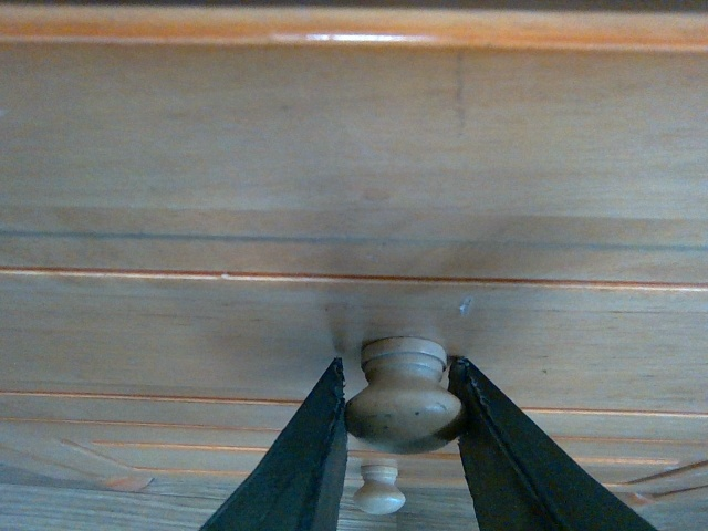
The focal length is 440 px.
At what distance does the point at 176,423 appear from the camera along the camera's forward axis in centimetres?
15.1

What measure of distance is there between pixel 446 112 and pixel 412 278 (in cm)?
2.8

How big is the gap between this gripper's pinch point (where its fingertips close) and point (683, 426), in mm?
101

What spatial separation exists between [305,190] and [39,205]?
0.038m

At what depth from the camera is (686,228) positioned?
5.8cm

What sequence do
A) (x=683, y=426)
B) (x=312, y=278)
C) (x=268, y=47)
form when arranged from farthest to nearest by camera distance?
(x=683, y=426) → (x=312, y=278) → (x=268, y=47)

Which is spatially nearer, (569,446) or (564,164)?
(564,164)

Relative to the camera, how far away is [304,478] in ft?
0.210

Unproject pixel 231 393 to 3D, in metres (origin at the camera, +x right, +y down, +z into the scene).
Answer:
(-0.033, 0.033, 0.119)

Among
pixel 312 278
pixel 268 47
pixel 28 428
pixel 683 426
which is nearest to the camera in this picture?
pixel 268 47

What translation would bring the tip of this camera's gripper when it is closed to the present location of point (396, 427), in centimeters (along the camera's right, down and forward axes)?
(0.0, 0.6, -2.0)

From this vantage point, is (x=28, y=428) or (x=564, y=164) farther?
(x=28, y=428)

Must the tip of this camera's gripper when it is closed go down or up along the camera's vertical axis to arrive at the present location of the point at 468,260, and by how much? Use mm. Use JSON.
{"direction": "up", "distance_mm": 24}

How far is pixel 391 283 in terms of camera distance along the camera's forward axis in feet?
0.231

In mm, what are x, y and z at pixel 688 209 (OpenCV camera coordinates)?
(43, -8, 56)

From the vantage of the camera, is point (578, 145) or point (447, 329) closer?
point (578, 145)

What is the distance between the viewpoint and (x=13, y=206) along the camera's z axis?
0.199ft

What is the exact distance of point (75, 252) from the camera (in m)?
0.065

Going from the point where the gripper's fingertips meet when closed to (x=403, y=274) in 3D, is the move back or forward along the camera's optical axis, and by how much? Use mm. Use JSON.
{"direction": "back", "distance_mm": 32}

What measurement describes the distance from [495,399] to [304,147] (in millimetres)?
56

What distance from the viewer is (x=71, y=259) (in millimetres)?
66

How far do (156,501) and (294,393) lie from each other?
0.355 meters

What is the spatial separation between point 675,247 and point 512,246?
0.88 inches

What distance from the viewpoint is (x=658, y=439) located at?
14.9cm

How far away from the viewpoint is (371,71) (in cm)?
4.4

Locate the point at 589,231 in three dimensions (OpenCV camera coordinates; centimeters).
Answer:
(3.2, -0.5, 5.9)

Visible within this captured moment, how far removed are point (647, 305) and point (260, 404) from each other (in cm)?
9.8
